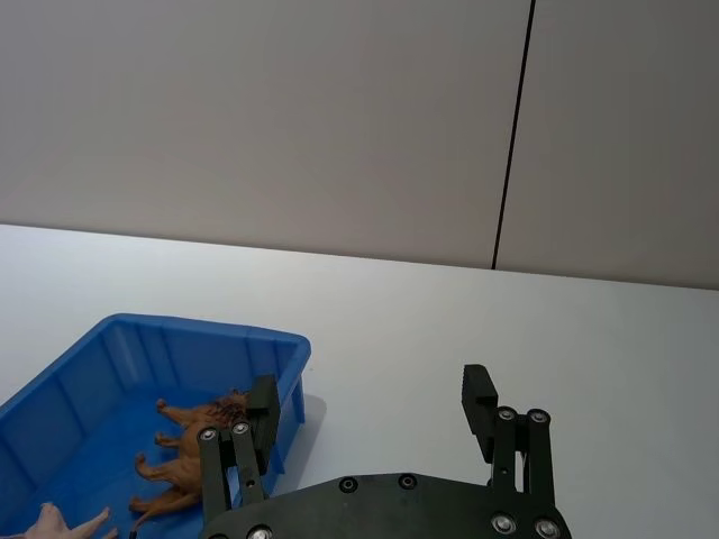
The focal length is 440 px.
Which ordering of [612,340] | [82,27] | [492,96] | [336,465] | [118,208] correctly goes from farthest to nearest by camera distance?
[118,208]
[82,27]
[492,96]
[612,340]
[336,465]

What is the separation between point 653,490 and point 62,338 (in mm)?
539

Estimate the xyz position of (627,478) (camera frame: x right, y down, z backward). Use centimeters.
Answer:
(19.0, 14.7, -30.8)

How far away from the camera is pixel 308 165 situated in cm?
55.2

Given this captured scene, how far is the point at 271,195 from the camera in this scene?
586 millimetres

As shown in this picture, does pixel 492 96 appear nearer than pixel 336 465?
No

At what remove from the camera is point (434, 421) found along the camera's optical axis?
0.357 meters

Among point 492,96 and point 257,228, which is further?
point 257,228

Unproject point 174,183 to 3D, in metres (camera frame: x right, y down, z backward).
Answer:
(-0.252, -0.119, -0.607)

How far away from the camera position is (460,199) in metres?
0.528

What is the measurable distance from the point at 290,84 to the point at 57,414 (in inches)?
15.65

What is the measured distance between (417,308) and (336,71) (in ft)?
0.912

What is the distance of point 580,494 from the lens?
11.79 inches

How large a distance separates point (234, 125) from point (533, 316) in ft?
1.370

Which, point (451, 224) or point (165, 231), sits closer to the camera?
point (451, 224)

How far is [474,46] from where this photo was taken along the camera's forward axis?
0.446 m

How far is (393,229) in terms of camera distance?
569mm

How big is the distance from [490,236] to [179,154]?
1.364 ft

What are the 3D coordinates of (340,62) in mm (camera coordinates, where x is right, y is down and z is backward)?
(-18, -228, -484)

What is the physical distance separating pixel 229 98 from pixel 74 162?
27.0cm

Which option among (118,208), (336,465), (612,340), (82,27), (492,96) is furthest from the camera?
(118,208)

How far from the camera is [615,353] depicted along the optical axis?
41.9cm

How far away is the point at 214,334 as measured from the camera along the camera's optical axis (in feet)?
1.139
